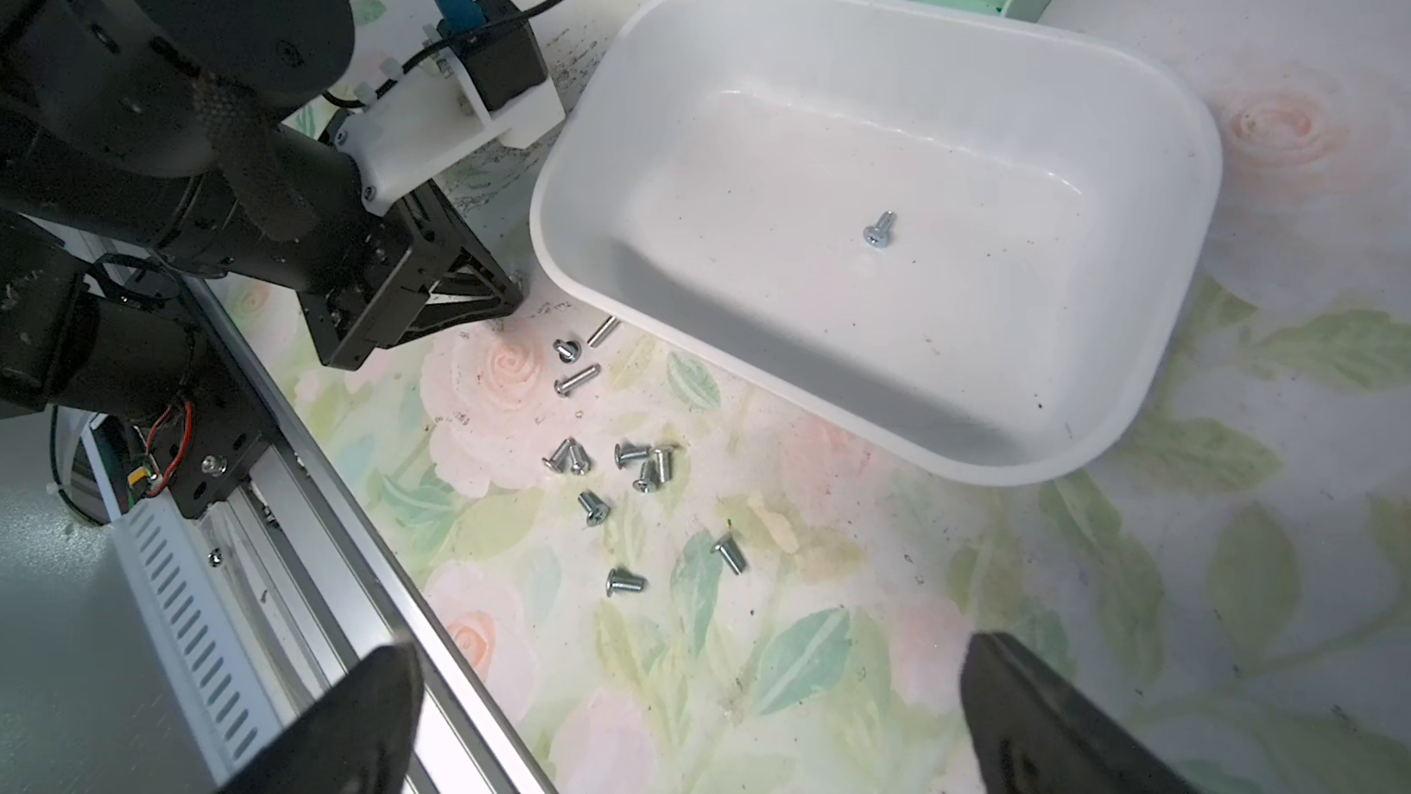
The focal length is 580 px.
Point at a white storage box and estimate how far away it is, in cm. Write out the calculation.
Location: (914, 16)
Edge pixels: (604, 54), (1171, 331)
Apparent size = √((1171 - 604)² + (331 - 54)²) = 631 px
Physical size ≈ 24.8 cm
Distance from the camera = focal length × physical size / apparent size = 580 × 24.8 / 631 = 22.8 cm
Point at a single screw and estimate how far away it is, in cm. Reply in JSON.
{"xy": [880, 231], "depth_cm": 28.1}
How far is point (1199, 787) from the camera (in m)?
0.198
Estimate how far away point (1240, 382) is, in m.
0.228
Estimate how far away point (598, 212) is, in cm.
32.1
